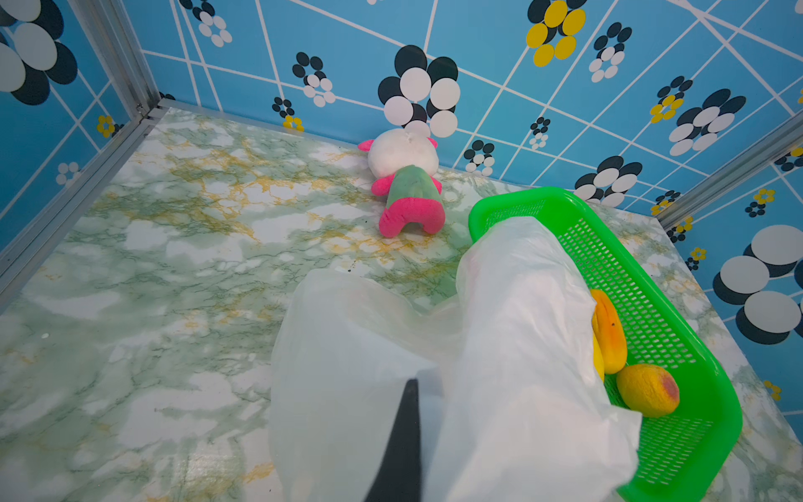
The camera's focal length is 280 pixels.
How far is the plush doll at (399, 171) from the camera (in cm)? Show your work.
True span ≈ 15.9 cm
Edges: (395, 129), (406, 223)
Span in pixels = √((406 - 395)² + (223 - 129)²) = 95 px
Depth = focal length · true span / span in pixels = 280 · 15.9 / 95 = 46.9 cm
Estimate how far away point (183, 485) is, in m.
0.245
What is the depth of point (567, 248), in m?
0.525
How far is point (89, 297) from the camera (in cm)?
29.6
